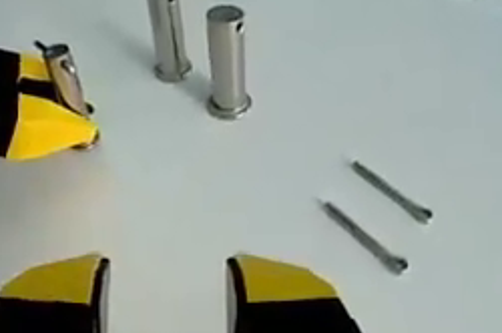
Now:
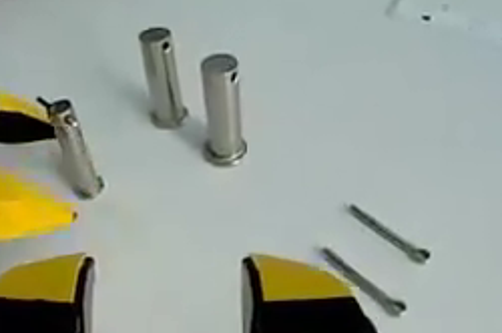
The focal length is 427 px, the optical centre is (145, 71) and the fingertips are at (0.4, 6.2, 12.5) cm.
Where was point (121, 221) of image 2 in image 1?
[122, 174]
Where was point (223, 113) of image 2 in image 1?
[228, 65]
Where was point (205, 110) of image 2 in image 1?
[209, 63]
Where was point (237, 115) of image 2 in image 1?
[242, 68]
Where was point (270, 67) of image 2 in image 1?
[274, 25]
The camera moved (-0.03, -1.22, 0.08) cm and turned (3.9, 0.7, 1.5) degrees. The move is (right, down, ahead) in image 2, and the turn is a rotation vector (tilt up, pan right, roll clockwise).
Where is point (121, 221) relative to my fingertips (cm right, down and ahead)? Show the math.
Match in image 1: (122, 174)
Lens distortion: too large to triangulate
Depth by eye ≈ 22.1 cm
Right of the camera ≈ -1.3 cm
Down from the camera ≈ 8.1 cm
From the fingertips = (right, down, depth) − fingertips = (-1.3, 8.1, 22.1) − (0.4, 6.2, 12.5) = (-1.7, 1.9, 9.6) cm
Would closing now pinch that exact spot? no
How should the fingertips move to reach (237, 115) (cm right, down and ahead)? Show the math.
Match in image 1: (242, 68)
Lens distortion: too large to triangulate
Depth by eye ≈ 23.0 cm
Right of the camera = (x − centre x) × depth / focal length = (237 − 145) × 23.0 / 427 = 5.0 cm
Down from the camera = (y − centre y) × depth / focal length = (115 − 71) × 23.0 / 427 = 2.4 cm
From the fingertips = (right, down, depth) − fingertips = (5.0, 2.4, 23.0) − (0.4, 6.2, 12.5) = (4.6, -3.8, 10.5) cm
Would closing now pinch that exact spot? no
